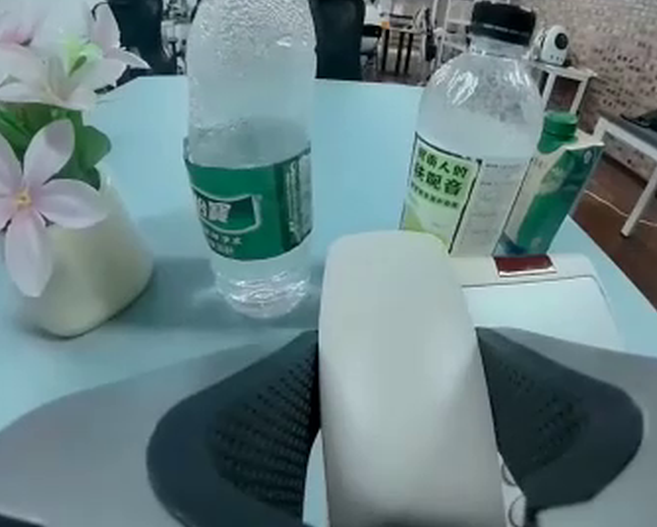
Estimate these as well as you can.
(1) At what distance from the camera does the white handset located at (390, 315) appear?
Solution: Approximately 99 millimeters
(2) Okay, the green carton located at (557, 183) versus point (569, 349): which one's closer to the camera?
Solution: Point (569, 349)
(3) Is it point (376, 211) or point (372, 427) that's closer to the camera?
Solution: Point (372, 427)
